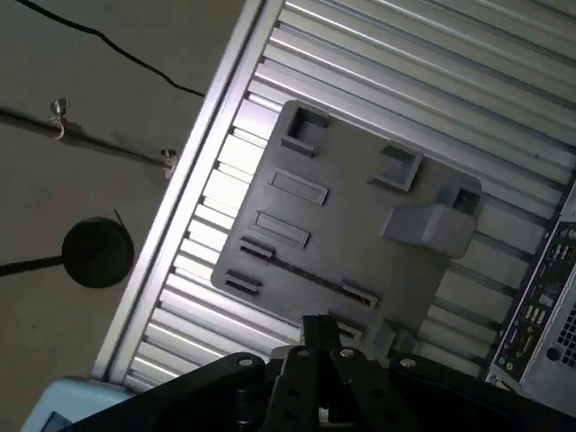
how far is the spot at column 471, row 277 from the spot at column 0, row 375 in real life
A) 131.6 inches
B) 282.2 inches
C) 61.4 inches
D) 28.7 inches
C)
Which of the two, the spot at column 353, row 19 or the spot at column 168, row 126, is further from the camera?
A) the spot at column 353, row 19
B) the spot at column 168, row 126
B)
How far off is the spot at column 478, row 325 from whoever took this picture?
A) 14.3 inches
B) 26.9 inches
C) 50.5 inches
A)
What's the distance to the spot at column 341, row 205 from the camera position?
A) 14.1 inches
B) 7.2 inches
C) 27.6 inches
A)
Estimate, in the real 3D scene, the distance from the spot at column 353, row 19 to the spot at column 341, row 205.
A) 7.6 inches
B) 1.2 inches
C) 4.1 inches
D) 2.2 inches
A)
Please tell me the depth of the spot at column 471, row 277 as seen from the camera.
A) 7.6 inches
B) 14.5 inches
B)
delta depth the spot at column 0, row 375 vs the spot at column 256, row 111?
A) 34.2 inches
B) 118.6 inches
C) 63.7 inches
A)
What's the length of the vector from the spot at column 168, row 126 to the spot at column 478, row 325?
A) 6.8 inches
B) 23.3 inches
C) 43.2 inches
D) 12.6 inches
C)
